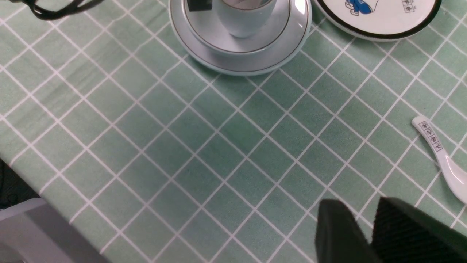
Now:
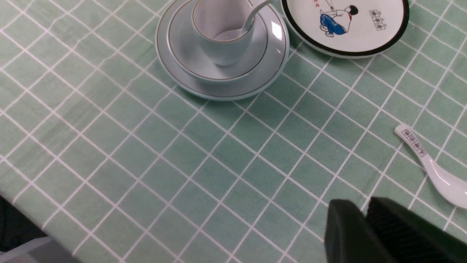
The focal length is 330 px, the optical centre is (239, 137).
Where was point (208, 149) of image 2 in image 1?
[216, 125]
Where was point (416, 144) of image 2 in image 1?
[433, 138]
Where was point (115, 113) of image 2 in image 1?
[121, 79]
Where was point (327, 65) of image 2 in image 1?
[348, 45]
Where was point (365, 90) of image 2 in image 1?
[385, 76]
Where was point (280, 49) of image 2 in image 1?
[302, 24]
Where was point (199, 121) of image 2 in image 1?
[208, 95]
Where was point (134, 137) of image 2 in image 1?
[139, 106]
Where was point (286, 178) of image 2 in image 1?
[295, 162]
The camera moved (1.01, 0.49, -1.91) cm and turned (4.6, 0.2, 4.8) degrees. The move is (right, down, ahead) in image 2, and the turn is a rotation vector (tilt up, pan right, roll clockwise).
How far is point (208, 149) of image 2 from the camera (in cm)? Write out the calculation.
In image 1: (216, 125)
Lens distortion: small
Corrected for the turn = (216, 125) rotated by (-4.6, -0.2, -4.8) degrees = (215, 153)
Shift in x = 215 - 208 = 7 px, too small to triangulate
Estimated depth: about 42.1 cm
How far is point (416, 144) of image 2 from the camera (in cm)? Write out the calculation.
In image 1: (433, 138)
Lens distortion: small
Corrected for the turn = (433, 138) rotated by (-4.6, -0.2, -4.8) degrees = (432, 148)
Shift in x = 432 - 416 = 16 px
Pixels from centre = 432 - 239 = 193 px
Depth = (focal length * move right - pixels from centre * move ahead) / shift = (330 * 1.01 - 193 * (-1.91)) / 16 = (333.3 - (-368.63)) / 16 = 701.93 / 16 = 43.9 cm
